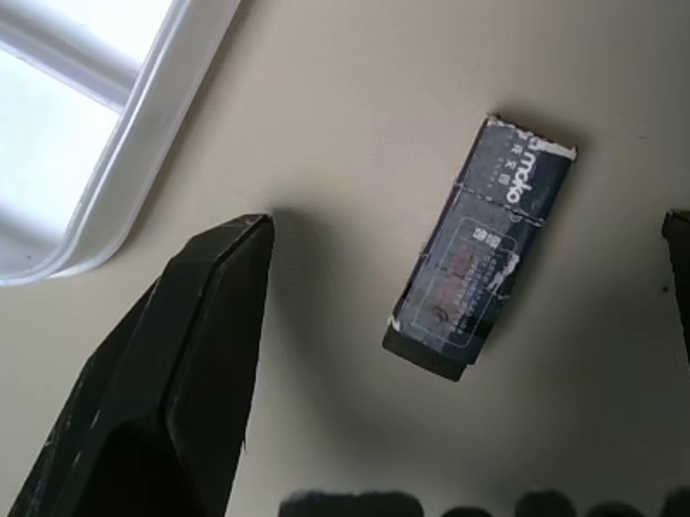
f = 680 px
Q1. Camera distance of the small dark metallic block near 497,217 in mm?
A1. Approx. 108 millimeters.

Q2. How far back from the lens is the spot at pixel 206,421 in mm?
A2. Approx. 93 millimeters.

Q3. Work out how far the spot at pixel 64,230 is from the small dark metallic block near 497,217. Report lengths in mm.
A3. Approx. 78 millimeters.

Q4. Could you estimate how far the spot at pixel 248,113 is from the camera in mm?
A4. Approx. 123 millimeters.

